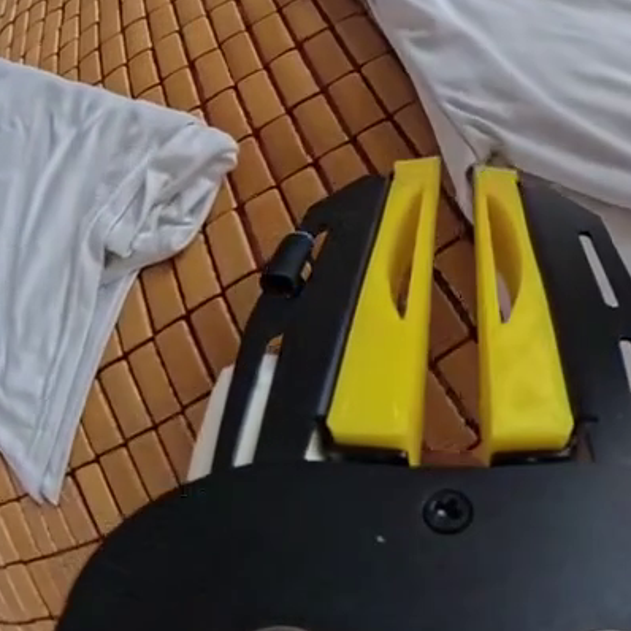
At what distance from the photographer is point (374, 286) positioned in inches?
3.43

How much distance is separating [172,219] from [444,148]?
0.554ft

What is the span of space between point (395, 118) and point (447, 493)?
0.239 m

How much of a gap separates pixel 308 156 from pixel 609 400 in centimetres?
23.7

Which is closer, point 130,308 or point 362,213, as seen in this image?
point 362,213

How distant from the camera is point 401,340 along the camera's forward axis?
79mm

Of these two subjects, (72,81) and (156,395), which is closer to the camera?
(156,395)

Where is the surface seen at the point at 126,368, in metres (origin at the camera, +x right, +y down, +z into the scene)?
(-0.118, 0.038, 0.283)

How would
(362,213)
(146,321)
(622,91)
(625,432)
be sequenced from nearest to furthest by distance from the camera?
(625,432) → (362,213) → (622,91) → (146,321)

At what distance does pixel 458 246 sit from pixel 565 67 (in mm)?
134

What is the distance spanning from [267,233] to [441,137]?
4.52 inches

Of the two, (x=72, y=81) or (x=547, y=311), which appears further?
(x=72, y=81)

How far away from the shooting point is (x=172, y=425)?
0.268m

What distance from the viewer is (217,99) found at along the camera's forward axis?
0.293m

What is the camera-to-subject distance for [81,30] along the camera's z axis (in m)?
0.368

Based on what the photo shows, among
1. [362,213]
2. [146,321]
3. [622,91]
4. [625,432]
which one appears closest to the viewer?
[625,432]

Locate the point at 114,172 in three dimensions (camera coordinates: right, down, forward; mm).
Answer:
(-140, -84, 288)

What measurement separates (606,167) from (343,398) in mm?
211

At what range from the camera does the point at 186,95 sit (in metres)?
0.302

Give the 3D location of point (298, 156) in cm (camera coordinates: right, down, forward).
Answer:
(-1.3, -9.5, 26.6)

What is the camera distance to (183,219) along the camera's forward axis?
271mm

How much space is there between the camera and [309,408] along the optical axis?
7.5cm

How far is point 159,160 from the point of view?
262mm
